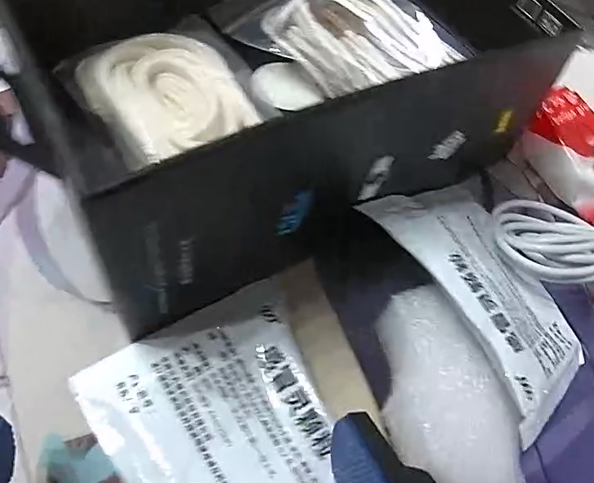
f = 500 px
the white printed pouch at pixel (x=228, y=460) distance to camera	0.123m.
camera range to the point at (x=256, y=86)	0.186m.
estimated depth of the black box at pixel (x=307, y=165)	0.114m.
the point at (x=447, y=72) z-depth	0.117m.
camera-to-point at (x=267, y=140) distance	0.097m.
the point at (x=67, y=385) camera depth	0.129m.
